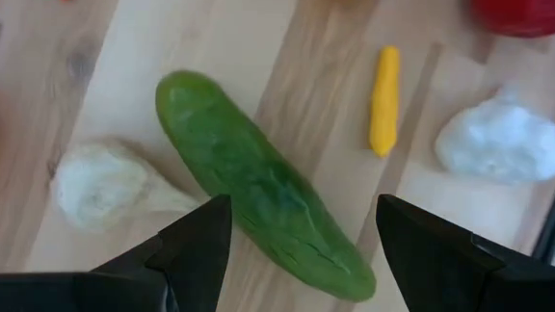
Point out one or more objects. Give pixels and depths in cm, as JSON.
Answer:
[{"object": "small yellow chili", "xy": [383, 101], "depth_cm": 18.4}, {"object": "green cucumber", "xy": [257, 188], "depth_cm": 14.7}]

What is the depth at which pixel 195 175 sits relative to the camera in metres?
0.153

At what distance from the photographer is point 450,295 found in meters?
0.069

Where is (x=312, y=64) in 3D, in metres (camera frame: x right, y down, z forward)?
(0.021, -0.054, 0.184)

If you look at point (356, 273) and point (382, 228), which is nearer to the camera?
point (382, 228)

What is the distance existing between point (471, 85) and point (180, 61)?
0.187 m

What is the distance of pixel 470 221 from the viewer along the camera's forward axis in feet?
0.725

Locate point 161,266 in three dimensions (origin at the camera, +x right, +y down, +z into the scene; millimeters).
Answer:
(-23, 22, 61)

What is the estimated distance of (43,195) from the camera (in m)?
0.162

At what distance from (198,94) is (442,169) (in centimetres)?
16.7

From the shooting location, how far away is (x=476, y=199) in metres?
0.220

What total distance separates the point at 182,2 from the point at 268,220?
0.404 ft

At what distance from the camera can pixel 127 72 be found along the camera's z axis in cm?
16.4

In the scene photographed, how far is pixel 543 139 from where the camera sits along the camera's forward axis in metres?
0.159

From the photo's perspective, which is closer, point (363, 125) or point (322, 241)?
point (322, 241)

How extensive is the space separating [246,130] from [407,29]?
12.6 centimetres

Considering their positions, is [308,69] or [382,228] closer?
[382,228]

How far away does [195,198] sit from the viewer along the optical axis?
17.8cm
